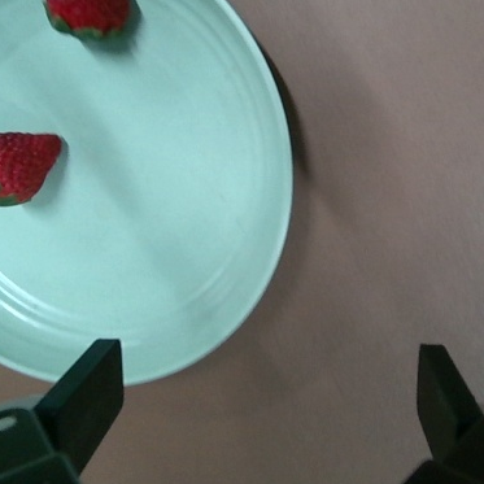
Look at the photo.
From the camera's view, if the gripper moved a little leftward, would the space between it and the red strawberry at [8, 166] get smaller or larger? smaller
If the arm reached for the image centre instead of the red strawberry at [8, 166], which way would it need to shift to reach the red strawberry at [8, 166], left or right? left
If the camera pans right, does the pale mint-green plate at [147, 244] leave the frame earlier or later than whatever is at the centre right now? earlier
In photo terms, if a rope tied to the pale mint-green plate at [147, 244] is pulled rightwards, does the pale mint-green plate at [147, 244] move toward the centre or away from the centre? toward the centre
